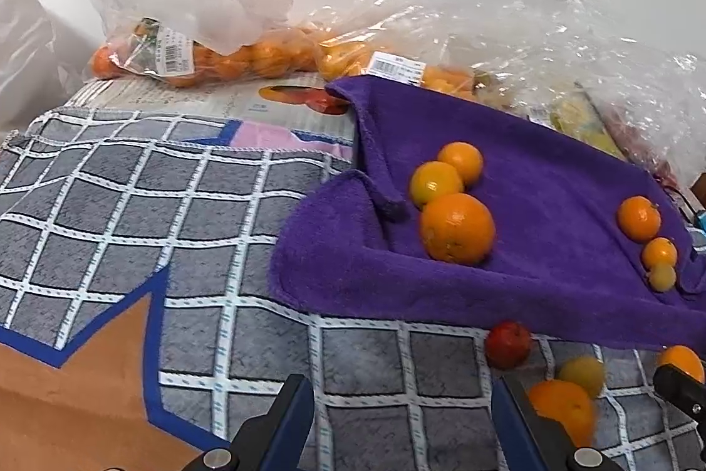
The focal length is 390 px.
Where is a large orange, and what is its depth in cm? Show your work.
Position in the image: (457, 224)
Opposite edges: (420, 225), (495, 231)
Size in pixels = √((495 − 420)² + (231 − 225)²) = 75 px
Physical size ≈ 4.0 cm
Distance = focal length × physical size ÷ size in pixels = 390 × 4.0 ÷ 75 = 20.8 cm
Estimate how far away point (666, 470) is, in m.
0.17
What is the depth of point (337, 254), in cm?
16.3
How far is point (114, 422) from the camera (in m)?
0.11
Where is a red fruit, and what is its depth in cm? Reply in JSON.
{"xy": [509, 342], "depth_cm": 18.2}
